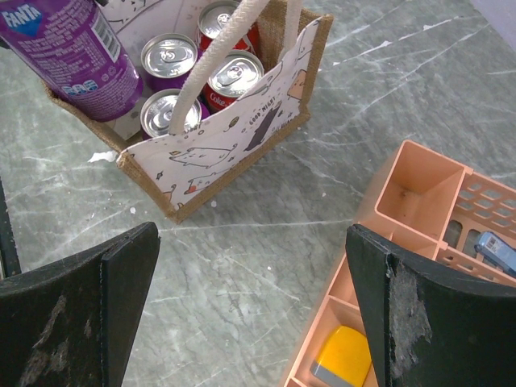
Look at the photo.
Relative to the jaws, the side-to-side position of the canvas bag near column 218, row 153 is 4cm to the left.
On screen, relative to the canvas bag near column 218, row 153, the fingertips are lower.
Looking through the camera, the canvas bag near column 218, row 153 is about 30cm away.
